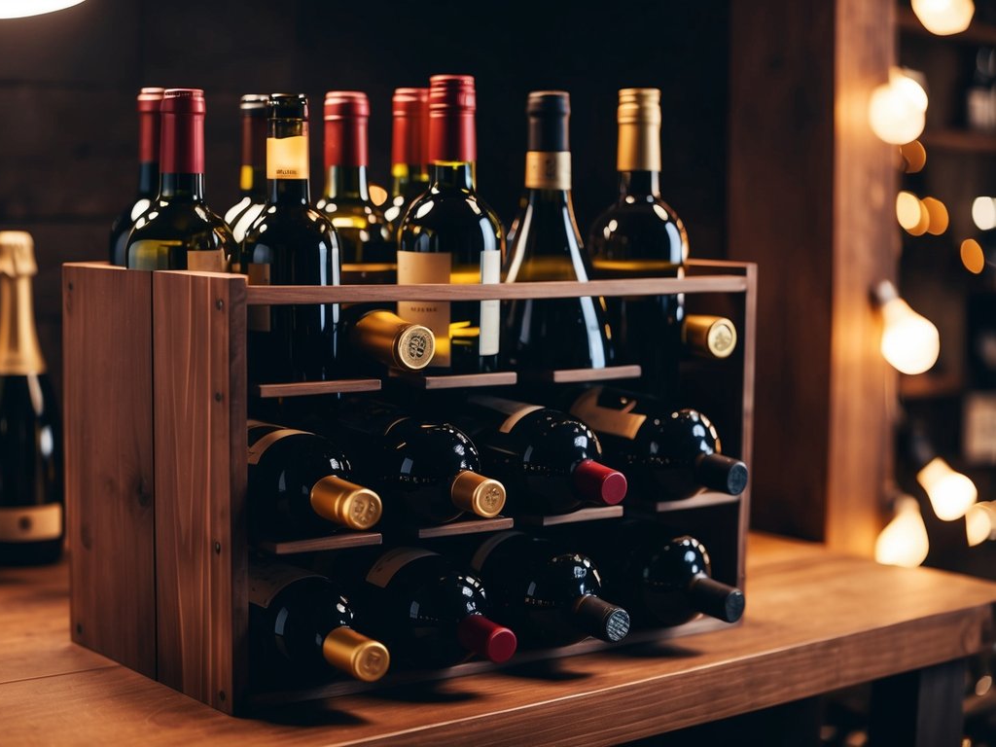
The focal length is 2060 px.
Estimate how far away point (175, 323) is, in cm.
151.9
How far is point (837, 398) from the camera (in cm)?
209.3
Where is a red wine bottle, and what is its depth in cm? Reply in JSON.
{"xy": [422, 607], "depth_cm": 151.9}
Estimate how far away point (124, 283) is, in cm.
158.4
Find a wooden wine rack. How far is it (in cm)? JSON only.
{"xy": [198, 458], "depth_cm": 150.1}
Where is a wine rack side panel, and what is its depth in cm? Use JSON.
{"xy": [111, 462], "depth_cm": 162.1}
